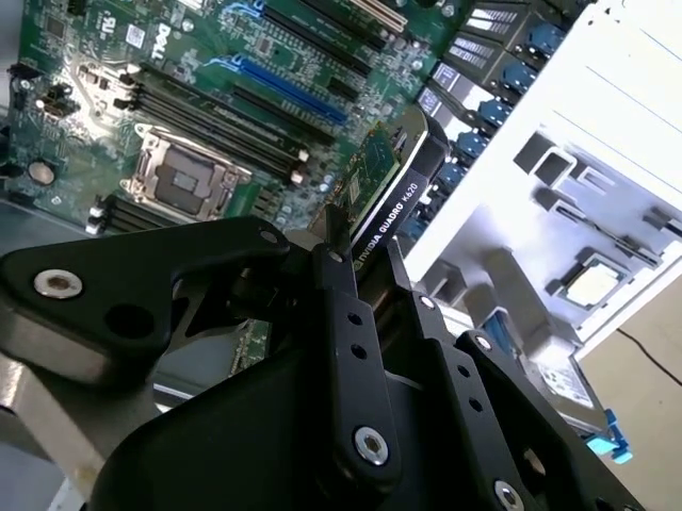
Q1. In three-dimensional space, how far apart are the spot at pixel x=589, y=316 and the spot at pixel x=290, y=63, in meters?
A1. 0.430

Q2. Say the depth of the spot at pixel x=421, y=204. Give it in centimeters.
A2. 26.9

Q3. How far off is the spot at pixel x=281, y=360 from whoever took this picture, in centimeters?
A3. 8.1

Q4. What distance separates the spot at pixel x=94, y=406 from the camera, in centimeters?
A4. 6.2

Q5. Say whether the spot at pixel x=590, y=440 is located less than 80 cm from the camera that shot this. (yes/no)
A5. Yes

